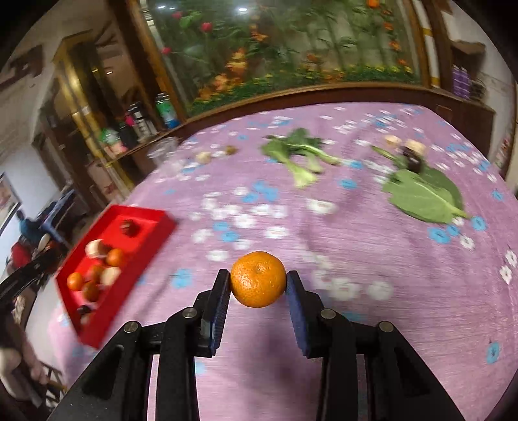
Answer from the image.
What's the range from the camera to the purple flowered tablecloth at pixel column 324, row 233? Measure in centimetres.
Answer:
~19.2 centimetres.
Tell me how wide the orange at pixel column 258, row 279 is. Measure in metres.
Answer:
~0.033 metres.
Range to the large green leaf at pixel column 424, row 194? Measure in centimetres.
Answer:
~17.1 centimetres.
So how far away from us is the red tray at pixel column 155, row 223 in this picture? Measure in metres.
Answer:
~0.256 metres.
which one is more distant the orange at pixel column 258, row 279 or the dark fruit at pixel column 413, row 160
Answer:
The dark fruit.
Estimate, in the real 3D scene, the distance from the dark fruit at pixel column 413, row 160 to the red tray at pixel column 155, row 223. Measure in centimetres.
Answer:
~37.7 centimetres.
